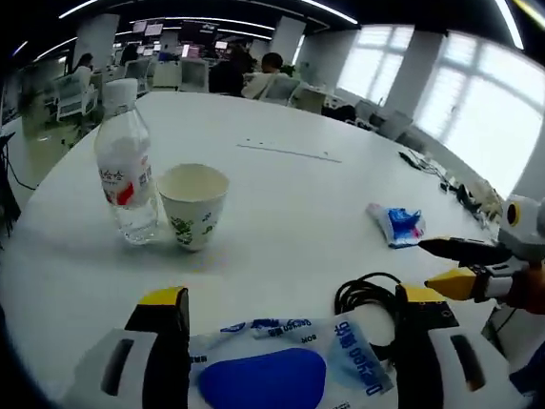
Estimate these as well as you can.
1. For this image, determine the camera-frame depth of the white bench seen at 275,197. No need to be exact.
13 inches
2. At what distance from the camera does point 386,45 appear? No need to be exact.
93 inches
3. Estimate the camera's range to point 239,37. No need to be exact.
174 inches
